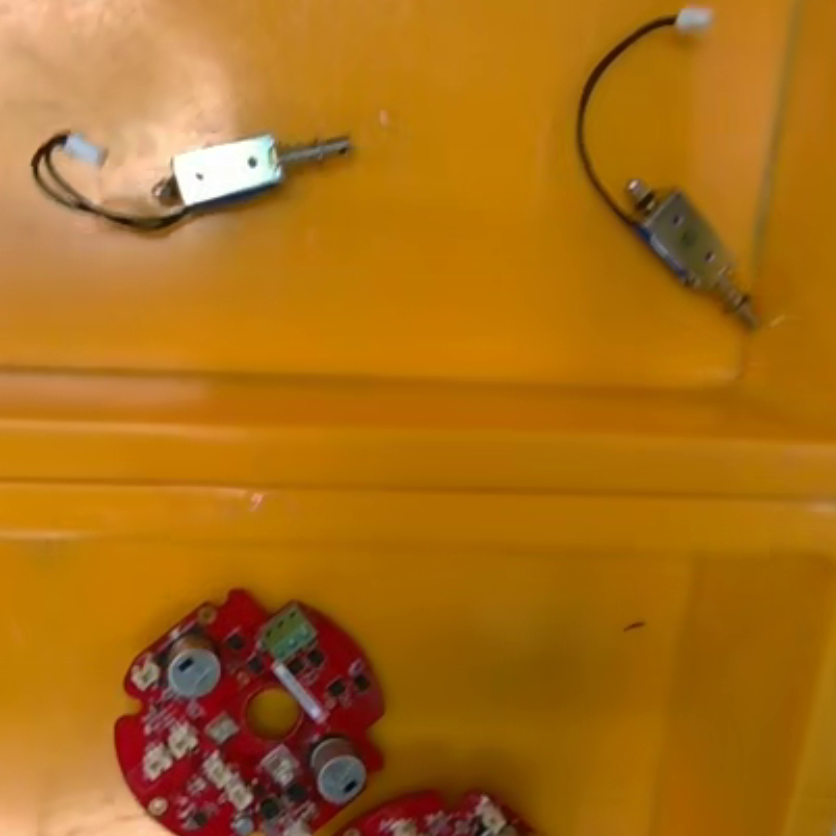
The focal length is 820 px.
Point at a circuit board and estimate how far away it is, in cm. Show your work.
Pixel: (196, 751)
Edges: (154, 818), (341, 631)
Apparent size = sqrt((341 - 154)^2 + (818 - 631)^2) = 264 px
Physical size: about 9.1 cm
Distance = focal length * physical size / apparent size = 820 * 9.1 / 264 = 28.3 cm
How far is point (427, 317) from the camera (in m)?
0.256
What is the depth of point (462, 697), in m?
0.293
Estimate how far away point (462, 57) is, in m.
0.237
